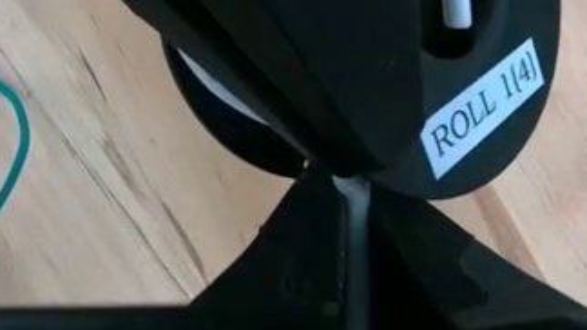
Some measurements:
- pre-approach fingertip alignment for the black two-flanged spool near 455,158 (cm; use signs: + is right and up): (1.5, 1.1)
